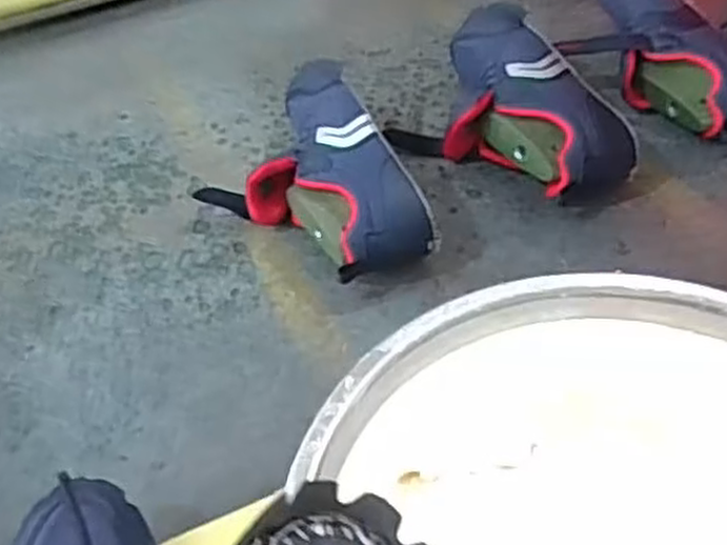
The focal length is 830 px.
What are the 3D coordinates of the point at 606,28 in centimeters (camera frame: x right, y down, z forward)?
(28.2, -28.3, 97.4)

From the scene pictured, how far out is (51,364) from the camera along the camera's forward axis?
65.6cm

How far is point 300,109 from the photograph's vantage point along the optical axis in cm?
79.6

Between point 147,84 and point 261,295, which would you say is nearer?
point 261,295

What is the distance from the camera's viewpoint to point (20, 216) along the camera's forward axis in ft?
2.565

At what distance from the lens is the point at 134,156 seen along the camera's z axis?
2.766ft

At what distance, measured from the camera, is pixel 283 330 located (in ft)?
2.193

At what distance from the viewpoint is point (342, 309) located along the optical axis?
680mm

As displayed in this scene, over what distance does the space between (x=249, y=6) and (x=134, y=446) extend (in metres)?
0.638

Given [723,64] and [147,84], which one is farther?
[147,84]

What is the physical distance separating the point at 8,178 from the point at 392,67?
1.411ft

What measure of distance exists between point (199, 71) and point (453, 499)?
2.158 feet

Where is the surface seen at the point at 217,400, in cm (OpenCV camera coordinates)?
(-11.1, 9.7, 62.4)

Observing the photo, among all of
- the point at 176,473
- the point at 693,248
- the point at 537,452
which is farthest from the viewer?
the point at 693,248

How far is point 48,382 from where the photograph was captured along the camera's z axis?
0.644 metres

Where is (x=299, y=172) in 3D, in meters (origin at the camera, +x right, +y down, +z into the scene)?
(-0.055, -0.087, 0.712)

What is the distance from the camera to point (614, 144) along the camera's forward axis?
737mm

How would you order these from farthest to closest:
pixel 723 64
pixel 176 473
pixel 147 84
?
pixel 147 84, pixel 723 64, pixel 176 473

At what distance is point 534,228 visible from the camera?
0.746 m

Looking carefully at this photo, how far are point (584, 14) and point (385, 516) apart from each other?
0.833m

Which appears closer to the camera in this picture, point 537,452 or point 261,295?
point 537,452

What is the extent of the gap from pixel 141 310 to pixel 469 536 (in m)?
0.381

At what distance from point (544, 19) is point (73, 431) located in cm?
72.1
